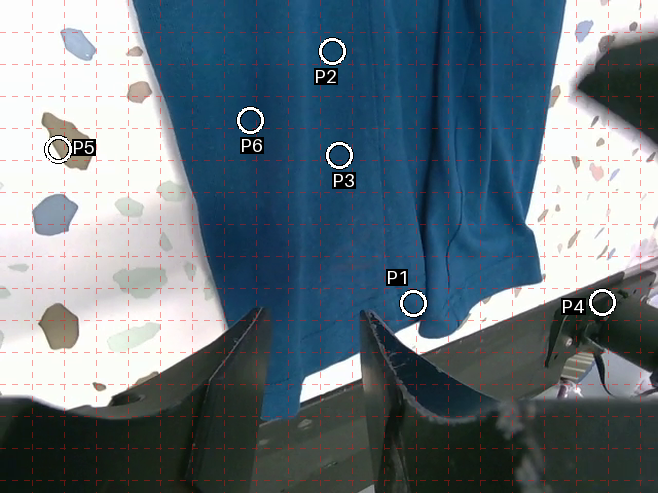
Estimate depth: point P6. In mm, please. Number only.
157
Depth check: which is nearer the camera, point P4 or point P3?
point P3
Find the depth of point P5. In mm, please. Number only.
131
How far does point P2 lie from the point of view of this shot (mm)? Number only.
161
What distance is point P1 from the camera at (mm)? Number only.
243
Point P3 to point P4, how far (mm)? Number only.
373
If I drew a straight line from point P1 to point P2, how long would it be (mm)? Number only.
147
